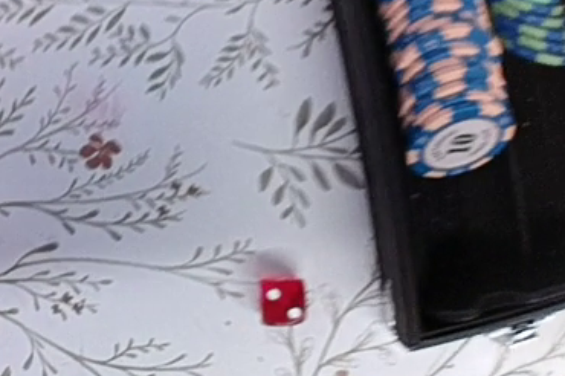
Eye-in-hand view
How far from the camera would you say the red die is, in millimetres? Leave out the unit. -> 173
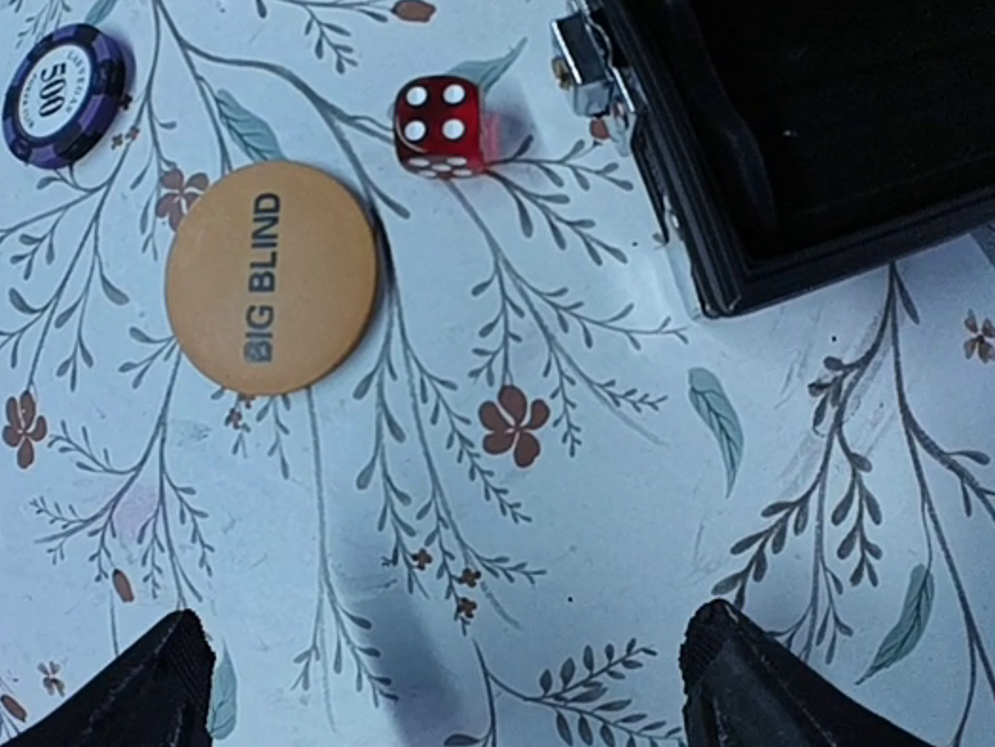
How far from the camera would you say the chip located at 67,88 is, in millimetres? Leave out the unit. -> 140
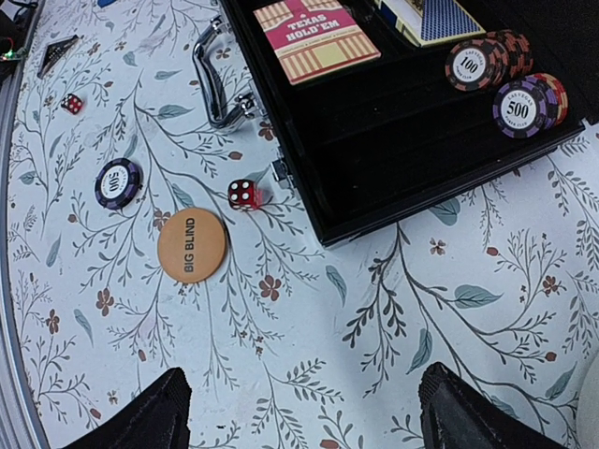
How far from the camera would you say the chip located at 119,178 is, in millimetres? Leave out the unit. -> 209
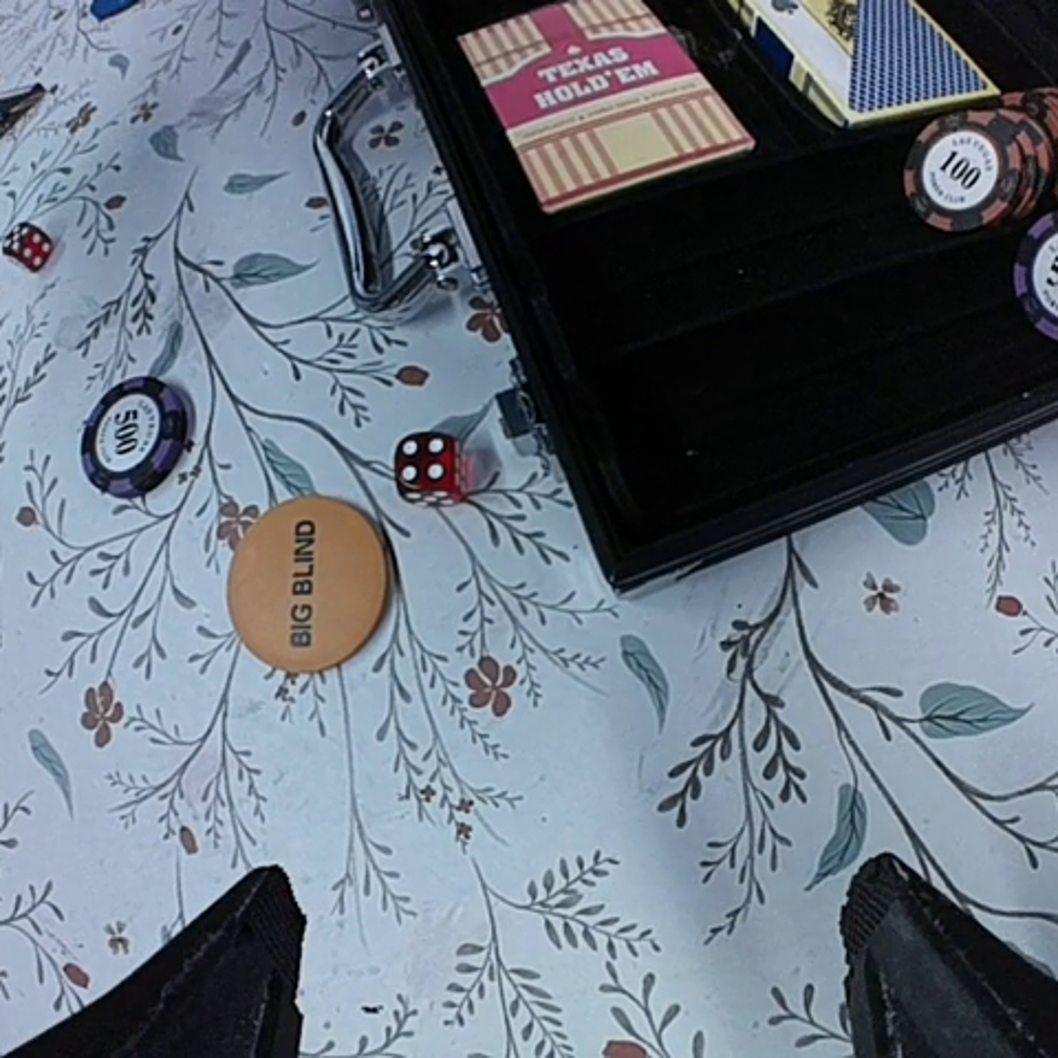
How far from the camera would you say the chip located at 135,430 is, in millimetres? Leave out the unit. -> 210
